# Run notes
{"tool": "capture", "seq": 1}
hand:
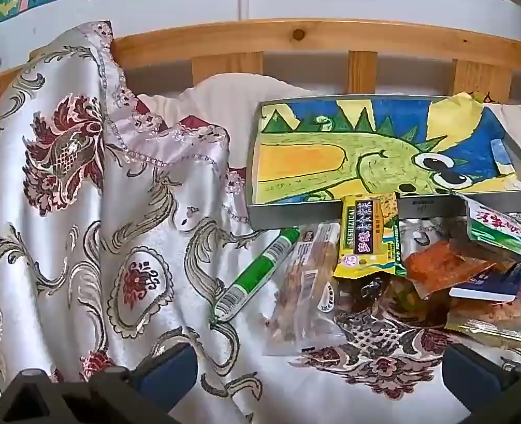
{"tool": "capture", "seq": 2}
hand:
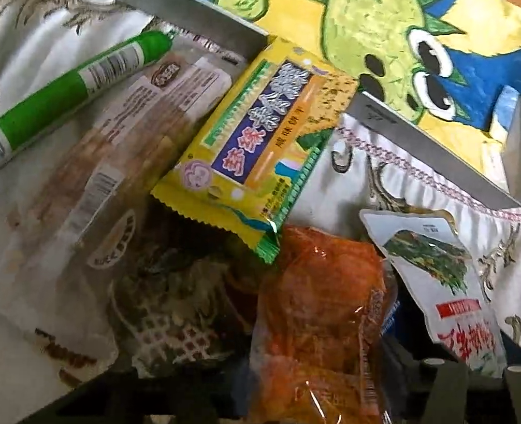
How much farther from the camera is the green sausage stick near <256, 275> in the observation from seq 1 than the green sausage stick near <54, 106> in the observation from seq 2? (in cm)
17.4 cm
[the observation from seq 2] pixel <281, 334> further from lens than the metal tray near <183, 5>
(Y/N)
N
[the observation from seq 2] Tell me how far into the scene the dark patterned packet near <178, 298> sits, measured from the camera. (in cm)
16.9 cm
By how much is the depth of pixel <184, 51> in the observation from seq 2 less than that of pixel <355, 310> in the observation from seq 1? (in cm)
10.3 cm
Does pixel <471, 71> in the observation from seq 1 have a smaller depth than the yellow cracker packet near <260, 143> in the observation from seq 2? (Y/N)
N
